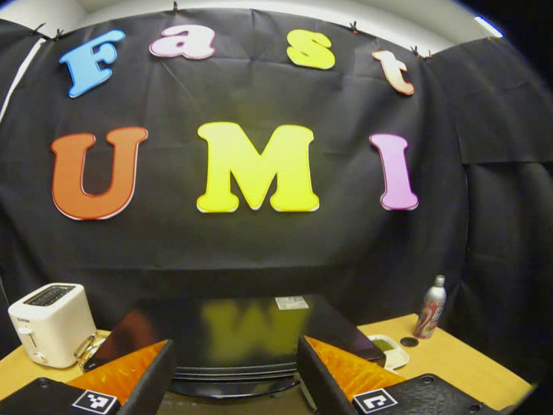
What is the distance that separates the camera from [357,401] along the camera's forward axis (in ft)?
0.191

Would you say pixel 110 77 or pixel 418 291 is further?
pixel 418 291

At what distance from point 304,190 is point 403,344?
49.8 cm

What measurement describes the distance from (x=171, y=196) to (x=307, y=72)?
642 mm

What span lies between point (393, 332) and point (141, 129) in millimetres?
840

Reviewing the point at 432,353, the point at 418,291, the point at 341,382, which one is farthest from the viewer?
the point at 418,291

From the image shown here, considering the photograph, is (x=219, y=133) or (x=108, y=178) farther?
(x=219, y=133)

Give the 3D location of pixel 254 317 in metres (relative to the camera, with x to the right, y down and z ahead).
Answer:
(-0.025, 0.155, 0.277)

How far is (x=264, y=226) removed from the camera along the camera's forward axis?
61.0 centimetres

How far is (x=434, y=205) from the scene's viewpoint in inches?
28.63

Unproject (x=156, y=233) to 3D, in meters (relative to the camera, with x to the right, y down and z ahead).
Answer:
(-0.286, 0.066, 0.534)

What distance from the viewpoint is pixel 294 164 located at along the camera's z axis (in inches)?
26.23

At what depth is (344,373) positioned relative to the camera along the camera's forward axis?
8.7 centimetres

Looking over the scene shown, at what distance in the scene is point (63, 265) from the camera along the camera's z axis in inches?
17.16

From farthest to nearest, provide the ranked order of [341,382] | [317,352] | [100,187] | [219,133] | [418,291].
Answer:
1. [418,291]
2. [219,133]
3. [100,187]
4. [317,352]
5. [341,382]

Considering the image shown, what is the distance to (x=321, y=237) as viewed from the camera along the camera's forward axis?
639mm

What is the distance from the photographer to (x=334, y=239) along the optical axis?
64.6 centimetres

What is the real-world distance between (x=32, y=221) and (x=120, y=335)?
1.774ft

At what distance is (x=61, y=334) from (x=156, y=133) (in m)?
0.565

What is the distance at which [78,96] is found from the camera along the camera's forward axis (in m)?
0.474

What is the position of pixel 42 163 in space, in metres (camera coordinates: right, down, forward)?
(-0.622, -0.173, 0.431)

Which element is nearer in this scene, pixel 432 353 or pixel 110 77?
pixel 432 353

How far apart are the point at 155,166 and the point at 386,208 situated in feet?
2.157
